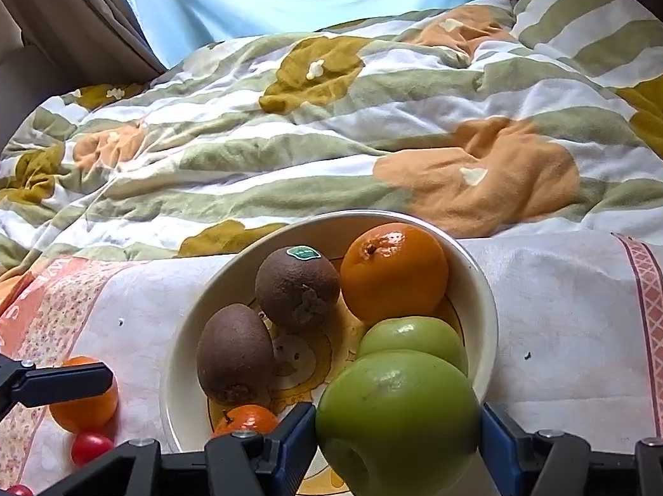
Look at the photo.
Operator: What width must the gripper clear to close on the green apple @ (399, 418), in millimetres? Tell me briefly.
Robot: Width-wise, the green apple @ (399, 418) comes in at 44 millimetres.
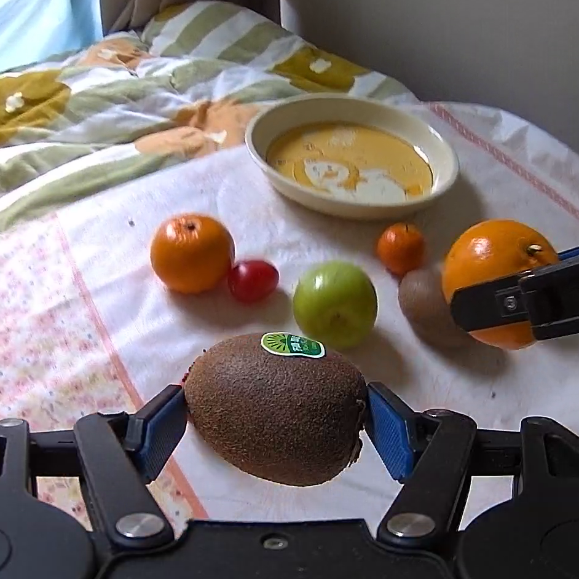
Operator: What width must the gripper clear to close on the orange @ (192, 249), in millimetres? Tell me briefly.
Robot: Width-wise, the orange @ (192, 249) comes in at 55 millimetres.
